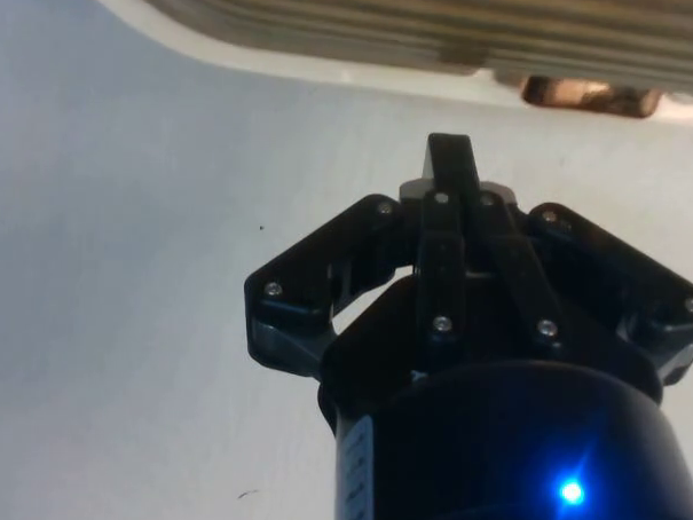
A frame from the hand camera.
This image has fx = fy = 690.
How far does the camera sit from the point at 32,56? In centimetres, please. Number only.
35.7
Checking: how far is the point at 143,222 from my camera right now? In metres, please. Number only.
0.403
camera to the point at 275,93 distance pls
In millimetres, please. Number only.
373
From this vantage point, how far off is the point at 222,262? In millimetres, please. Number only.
418
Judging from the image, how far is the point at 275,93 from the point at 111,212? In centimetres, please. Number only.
11.7
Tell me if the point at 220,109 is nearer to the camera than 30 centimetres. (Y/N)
N.
